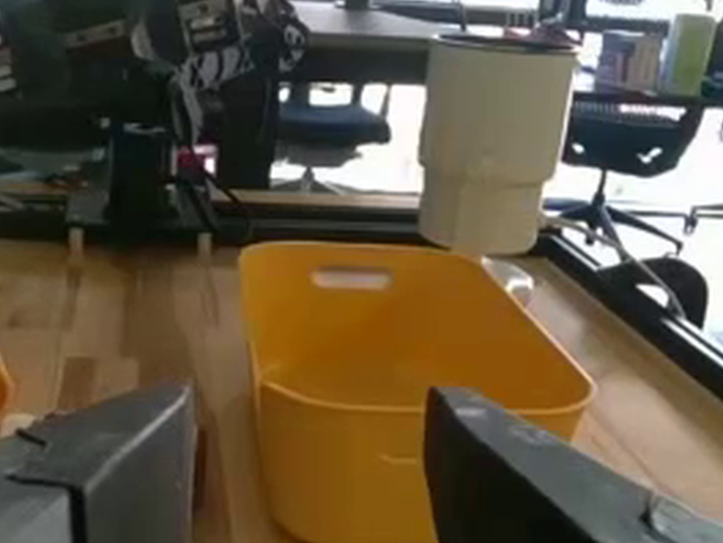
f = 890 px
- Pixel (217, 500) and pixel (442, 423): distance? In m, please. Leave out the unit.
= 0.33
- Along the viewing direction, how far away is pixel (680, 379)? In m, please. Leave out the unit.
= 0.61
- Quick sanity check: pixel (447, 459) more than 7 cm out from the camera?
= Yes.
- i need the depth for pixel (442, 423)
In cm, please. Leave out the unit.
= 10
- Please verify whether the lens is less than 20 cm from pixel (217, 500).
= No.
